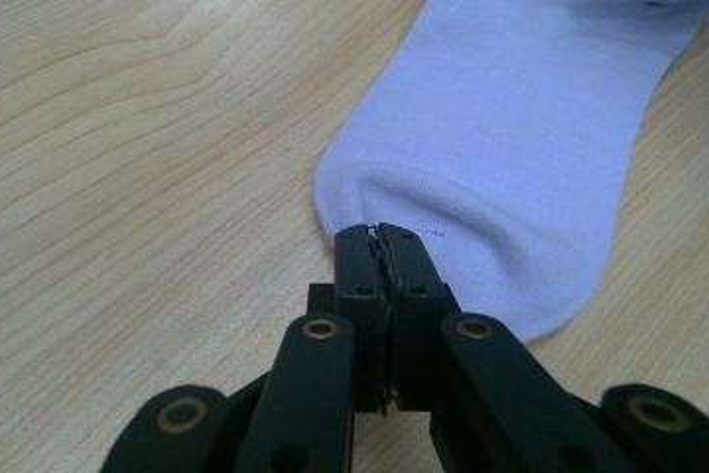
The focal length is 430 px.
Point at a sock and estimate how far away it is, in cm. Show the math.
Position in the image: (477, 156)
Opposite edges: (382, 73), (624, 173)
Span in the image = sqrt((624 - 382)^2 + (173 - 73)^2) = 262 px
Real span: about 8.1 cm
Distance from the camera = focal length * real span / span in the image = 430 * 8.1 / 262 = 13.3 cm
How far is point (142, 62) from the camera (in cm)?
14.2
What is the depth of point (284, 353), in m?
0.064
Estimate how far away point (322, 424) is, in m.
0.052
